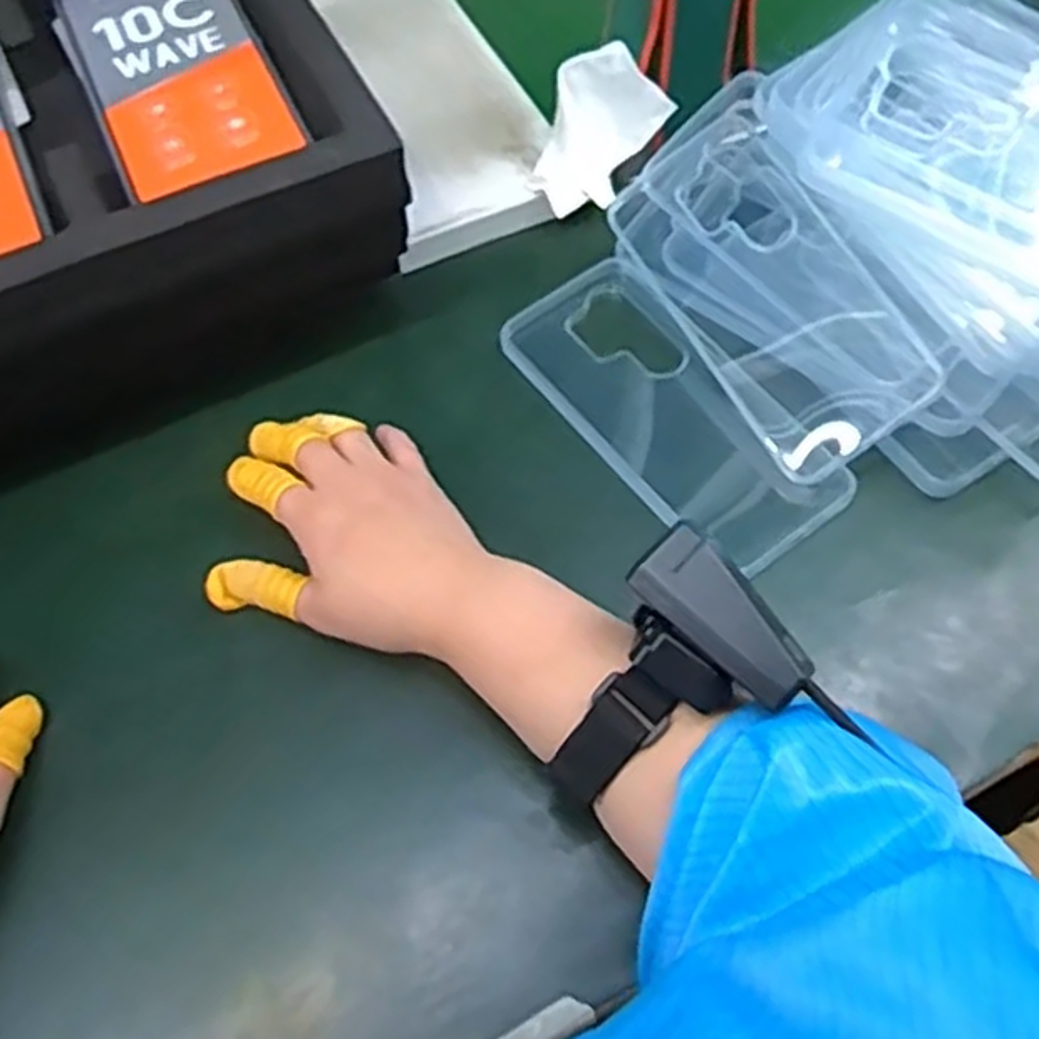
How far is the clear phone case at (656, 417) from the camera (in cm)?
48.5
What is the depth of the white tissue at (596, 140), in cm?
53.3
